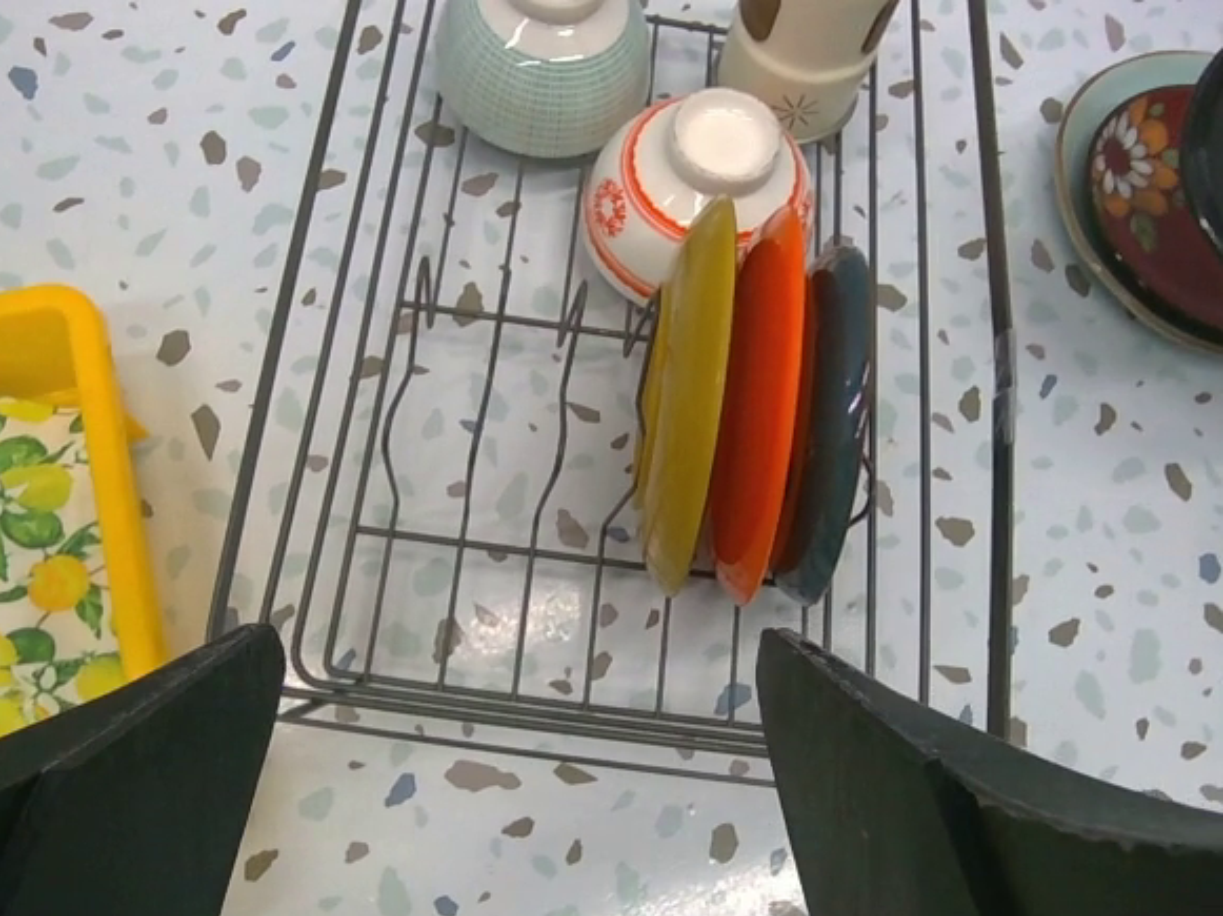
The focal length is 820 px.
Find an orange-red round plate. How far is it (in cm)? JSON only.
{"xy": [748, 493], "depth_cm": 26.5}
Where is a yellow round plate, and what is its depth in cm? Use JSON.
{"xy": [687, 367], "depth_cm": 25.3}
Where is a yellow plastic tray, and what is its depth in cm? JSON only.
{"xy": [32, 342], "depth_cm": 33.2}
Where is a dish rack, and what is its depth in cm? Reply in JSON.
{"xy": [434, 538], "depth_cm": 36.8}
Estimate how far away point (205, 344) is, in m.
0.386
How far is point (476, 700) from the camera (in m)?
0.353
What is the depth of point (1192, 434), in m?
0.424
